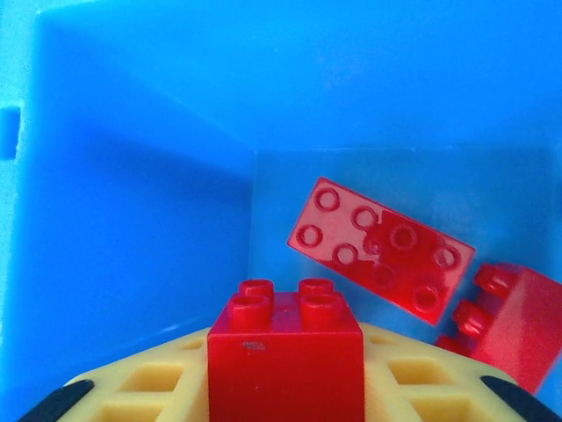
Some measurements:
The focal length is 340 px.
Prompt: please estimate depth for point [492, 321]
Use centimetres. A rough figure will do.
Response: Close to 11 cm.

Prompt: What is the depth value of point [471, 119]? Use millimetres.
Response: It's 119 mm away.

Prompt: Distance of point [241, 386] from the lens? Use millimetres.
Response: Point [241, 386] sits about 68 mm away.

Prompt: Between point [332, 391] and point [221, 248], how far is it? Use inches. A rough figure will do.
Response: Best guess: 4 in.

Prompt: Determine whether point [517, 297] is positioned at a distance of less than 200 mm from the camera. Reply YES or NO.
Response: YES

